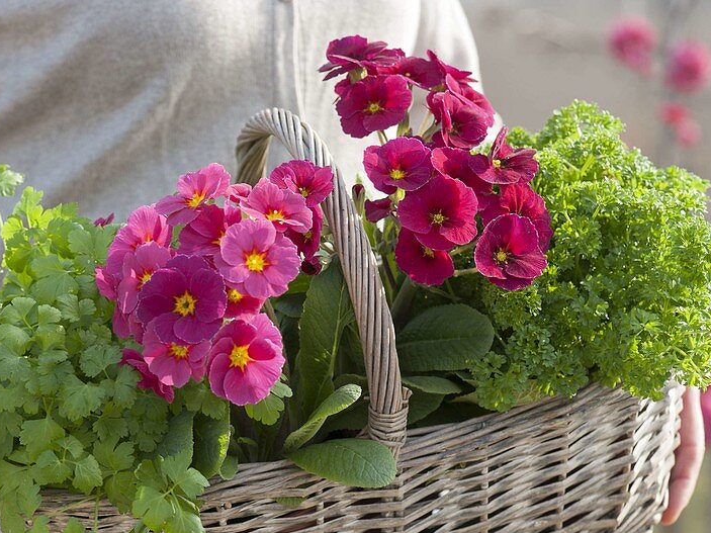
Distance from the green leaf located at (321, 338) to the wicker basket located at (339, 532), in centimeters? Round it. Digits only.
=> 12
